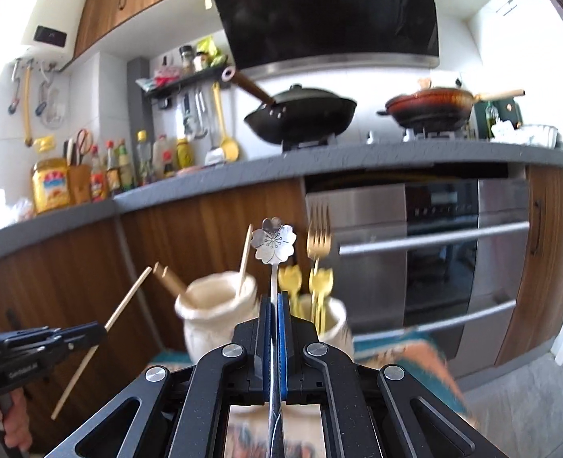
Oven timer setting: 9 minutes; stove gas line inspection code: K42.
Operator: Tell me the distance from the viewpoint to the holder at (210, 320). Answer in mm. Answer in JSON.
Robot: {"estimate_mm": 197}
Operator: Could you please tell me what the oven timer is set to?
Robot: 9 minutes
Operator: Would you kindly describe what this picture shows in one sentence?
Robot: A black gripper holds a thin silver utensil with a flower-shaped end in a kitchen, with white containers holding other utensils in front of wooden cabinets and a steel oven, and pans on the stove above.
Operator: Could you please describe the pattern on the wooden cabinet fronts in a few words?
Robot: Brown wood grain with dark streaks
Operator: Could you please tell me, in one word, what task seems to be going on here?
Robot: Sorting
